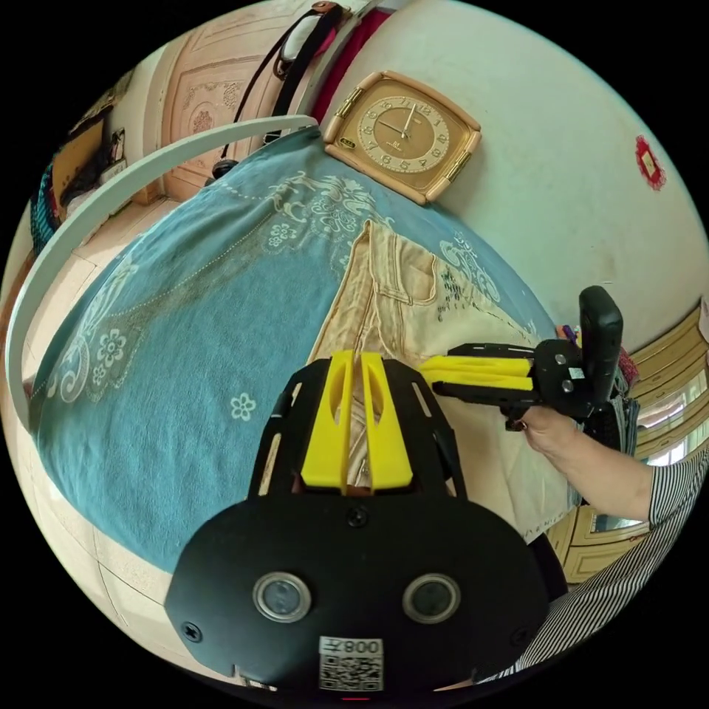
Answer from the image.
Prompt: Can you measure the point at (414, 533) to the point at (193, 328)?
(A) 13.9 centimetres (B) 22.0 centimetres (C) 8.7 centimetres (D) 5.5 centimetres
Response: (B)

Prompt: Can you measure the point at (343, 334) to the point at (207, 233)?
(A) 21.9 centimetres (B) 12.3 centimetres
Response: (A)

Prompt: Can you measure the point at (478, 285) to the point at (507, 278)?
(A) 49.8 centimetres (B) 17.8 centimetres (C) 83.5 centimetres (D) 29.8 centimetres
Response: (D)

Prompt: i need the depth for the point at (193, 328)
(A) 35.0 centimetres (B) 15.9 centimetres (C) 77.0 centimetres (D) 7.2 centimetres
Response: (B)

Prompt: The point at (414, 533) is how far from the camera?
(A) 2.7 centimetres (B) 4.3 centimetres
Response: (B)

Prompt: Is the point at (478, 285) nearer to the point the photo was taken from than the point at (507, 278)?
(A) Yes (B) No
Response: (A)

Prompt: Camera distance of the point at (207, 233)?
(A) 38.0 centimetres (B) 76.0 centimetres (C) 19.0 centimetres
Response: (C)

